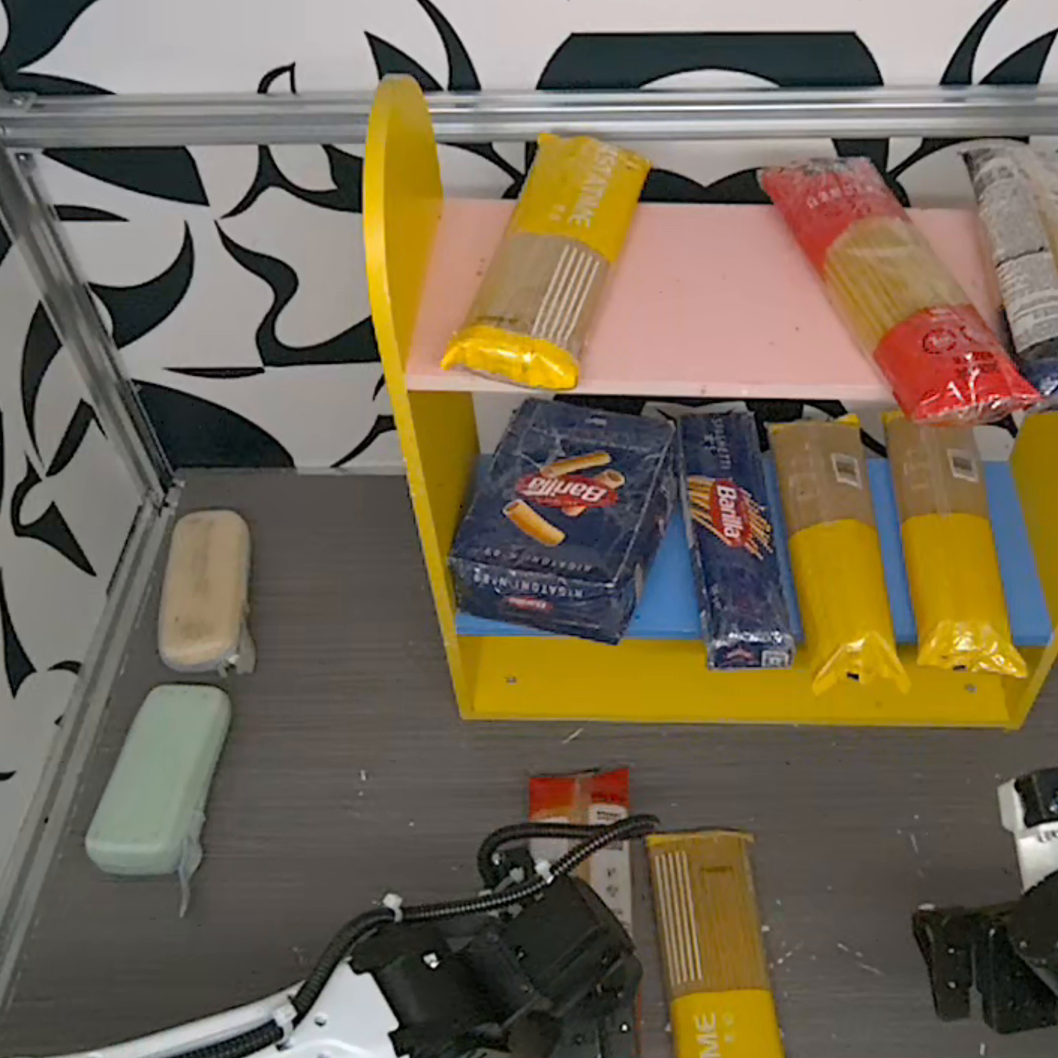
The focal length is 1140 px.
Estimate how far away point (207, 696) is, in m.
1.006
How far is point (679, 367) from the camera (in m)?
0.724
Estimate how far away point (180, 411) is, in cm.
121.7
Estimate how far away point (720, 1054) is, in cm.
82.0
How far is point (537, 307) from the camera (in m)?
0.713
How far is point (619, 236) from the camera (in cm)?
82.1
